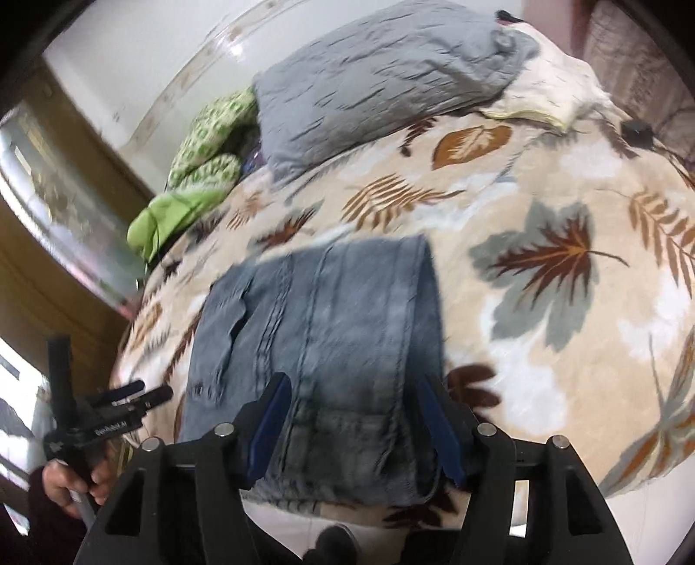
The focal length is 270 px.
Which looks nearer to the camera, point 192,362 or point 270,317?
point 270,317

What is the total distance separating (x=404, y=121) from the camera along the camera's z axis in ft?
1.37

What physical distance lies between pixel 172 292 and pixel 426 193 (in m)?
0.58

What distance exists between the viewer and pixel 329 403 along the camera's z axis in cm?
15.3

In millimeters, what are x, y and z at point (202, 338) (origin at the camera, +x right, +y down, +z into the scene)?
(-162, 34, 254)

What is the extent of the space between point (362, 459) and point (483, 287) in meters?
0.15

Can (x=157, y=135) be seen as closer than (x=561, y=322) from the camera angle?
No

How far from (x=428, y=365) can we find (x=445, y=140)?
0.37 metres

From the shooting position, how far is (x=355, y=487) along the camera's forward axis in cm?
12.8

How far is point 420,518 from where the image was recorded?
0.13m

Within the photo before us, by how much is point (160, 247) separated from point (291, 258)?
689mm

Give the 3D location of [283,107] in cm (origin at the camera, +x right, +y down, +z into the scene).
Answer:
(-15.7, -45.7, 47.2)

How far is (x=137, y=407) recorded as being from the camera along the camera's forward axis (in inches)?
6.86

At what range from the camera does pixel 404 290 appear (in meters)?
0.18

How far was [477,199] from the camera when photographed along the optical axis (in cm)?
23.9

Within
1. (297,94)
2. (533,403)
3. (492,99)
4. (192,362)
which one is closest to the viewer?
(533,403)

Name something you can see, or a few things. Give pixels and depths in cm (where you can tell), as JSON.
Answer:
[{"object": "glass-panelled wooden door", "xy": [47, 244]}, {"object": "pants", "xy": [321, 330], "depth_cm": 17.8}]

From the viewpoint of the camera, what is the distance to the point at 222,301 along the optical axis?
10.31 inches
